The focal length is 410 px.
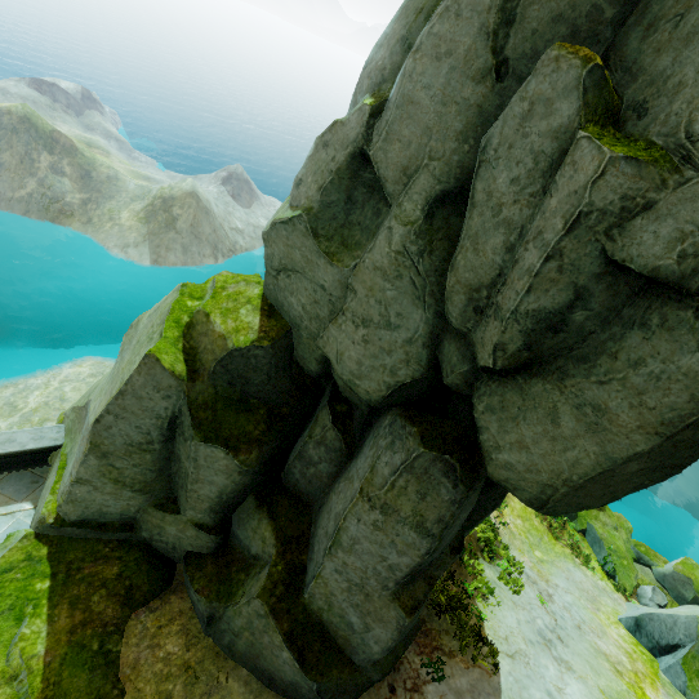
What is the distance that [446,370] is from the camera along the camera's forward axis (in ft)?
20.9

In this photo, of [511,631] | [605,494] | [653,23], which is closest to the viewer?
[653,23]

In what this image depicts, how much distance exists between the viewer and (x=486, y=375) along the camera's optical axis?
223 inches

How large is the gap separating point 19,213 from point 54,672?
4057cm

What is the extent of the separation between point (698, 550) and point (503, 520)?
30735mm

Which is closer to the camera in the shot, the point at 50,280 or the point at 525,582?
the point at 525,582

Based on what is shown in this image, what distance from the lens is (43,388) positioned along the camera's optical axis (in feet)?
81.9

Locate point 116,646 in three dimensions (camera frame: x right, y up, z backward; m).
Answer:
(-4.81, -6.17, -9.18)

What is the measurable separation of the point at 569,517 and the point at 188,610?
772 inches

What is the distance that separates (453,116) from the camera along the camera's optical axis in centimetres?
504

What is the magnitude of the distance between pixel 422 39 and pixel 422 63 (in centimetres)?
27

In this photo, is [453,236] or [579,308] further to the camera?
[453,236]

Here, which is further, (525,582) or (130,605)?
(525,582)

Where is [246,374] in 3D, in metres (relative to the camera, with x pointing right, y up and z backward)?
(-2.29, -0.54, -9.56)

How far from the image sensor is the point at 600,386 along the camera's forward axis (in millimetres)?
4585

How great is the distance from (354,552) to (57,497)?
735 cm

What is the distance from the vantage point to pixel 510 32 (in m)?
4.55

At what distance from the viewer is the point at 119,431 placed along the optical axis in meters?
9.27

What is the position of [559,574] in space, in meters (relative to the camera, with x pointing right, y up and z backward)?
(8.96, -9.51, -17.38)

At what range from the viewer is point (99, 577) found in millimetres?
9788

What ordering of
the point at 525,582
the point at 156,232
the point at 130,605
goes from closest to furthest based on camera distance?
1. the point at 130,605
2. the point at 525,582
3. the point at 156,232

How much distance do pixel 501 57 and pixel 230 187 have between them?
48881 millimetres

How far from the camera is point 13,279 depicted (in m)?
34.4
